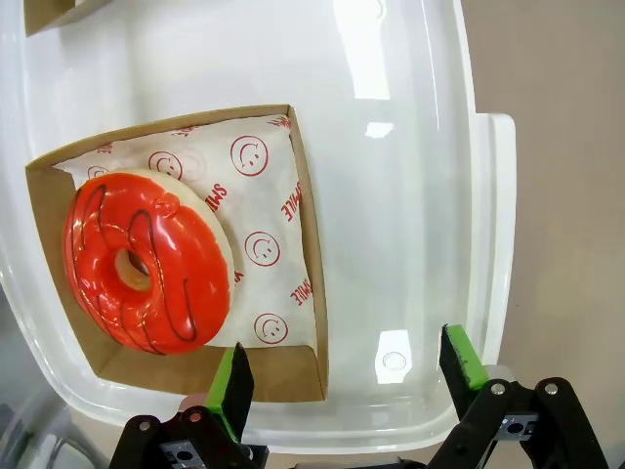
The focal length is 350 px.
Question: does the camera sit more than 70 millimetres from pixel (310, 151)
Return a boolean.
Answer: true

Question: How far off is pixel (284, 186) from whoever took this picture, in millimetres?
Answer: 154 millimetres

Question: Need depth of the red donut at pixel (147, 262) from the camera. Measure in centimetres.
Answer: 13.7 centimetres

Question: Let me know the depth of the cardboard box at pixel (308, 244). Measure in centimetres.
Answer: 15.8 centimetres

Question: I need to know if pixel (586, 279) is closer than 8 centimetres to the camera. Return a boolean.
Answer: false

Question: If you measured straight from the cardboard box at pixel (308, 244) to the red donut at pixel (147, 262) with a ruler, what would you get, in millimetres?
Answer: 70 millimetres

